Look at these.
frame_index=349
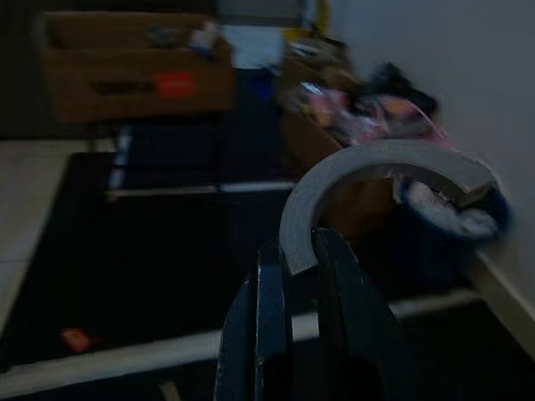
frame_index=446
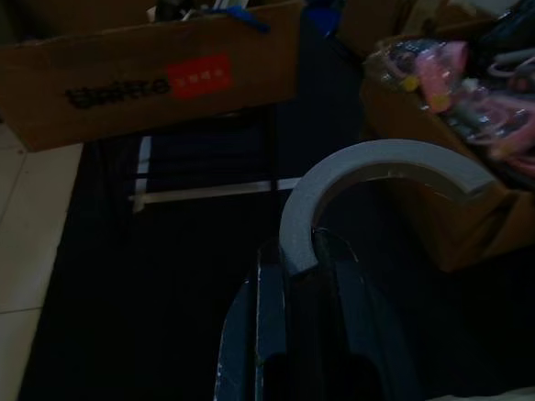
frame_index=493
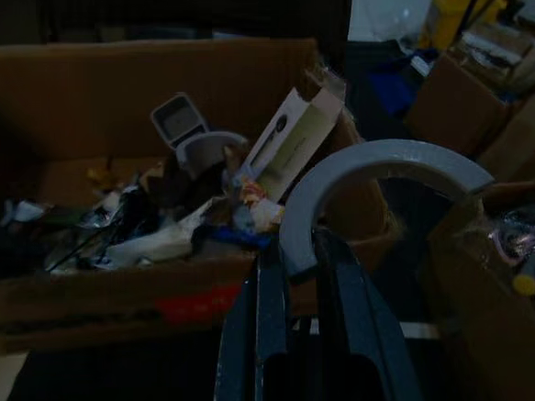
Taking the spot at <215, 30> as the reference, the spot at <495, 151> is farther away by 40.3 cm.
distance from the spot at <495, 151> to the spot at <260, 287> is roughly 99.2 cm
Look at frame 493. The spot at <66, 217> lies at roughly 44.8 cm from the camera.
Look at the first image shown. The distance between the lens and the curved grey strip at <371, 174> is 10.8 cm.
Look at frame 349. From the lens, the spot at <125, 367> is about 86.9 cm away.
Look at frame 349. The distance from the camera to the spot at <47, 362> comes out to 86.8 cm.
